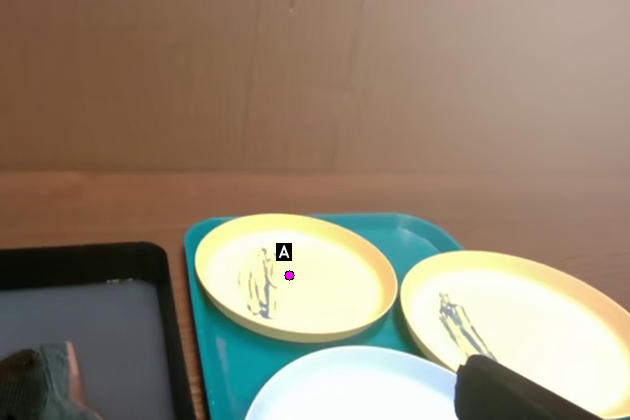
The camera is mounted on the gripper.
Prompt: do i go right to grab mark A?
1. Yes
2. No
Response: 1.

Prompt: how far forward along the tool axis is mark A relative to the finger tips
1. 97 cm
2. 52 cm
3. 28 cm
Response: 3.

